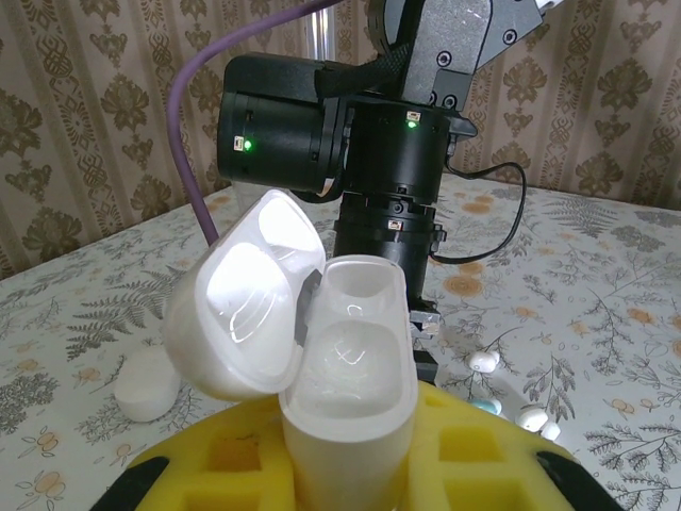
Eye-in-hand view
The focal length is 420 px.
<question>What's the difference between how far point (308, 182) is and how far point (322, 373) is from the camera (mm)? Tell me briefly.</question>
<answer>By about 157 mm.</answer>
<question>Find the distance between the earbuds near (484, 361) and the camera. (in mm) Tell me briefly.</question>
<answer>322 mm from the camera.</answer>
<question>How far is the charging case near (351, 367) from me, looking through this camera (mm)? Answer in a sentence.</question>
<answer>It's about 69 mm away.</answer>
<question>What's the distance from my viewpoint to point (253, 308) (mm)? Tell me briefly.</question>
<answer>Estimated at 65 mm.</answer>
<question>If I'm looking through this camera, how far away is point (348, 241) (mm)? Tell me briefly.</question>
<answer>236 mm.</answer>
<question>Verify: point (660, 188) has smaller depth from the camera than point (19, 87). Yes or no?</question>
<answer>no</answer>
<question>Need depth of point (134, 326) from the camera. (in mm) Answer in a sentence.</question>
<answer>Its depth is about 388 mm.</answer>
